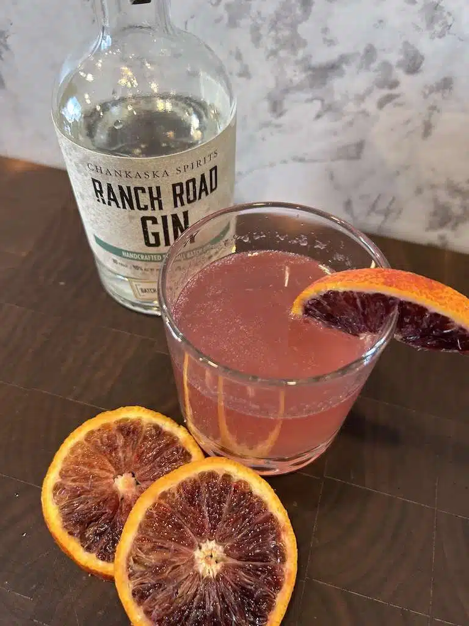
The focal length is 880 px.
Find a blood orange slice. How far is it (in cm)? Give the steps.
Position in the image: (109, 478)
Endpoints: (60, 546), (157, 414)
Size in the image = sqrt((157 - 60)^2 + (546 - 414)^2) = 164 px
Physical size: about 6.6 cm
Distance from the camera = focal length * physical size / size in the image = 880 * 6.6 / 164 = 35.4 cm
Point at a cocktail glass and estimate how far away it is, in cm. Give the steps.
Position in the image: (256, 399)
Endpoints: (262, 472), (267, 202)
Size in the image = sqrt((267 - 262)^2 + (472 - 202)^2) = 270 px
Physical size: about 10.9 cm
Distance from the camera = focal length * physical size / size in the image = 880 * 10.9 / 270 = 35.5 cm
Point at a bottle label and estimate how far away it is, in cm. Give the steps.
Position in the image: (148, 202)
Endpoints: (84, 228), (234, 163)
Size in the image = sqrt((234 - 84)^2 + (228 - 163)^2) = 163 px
Physical size: about 6.8 cm
Distance from the camera = focal length * physical size / size in the image = 880 * 6.8 / 163 = 36.7 cm
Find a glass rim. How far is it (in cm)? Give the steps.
Position in the image: (252, 377)
Endpoints: (158, 278), (394, 319)
Size in the image = sqrt((394 - 158)^2 + (319 - 278)^2) = 240 px
Physical size: about 8.9 cm
Distance from the camera = focal length * physical size / size in the image = 880 * 8.9 / 240 = 32.6 cm
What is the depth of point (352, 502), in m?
0.36
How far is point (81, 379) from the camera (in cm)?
39.9
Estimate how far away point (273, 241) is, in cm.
39.1
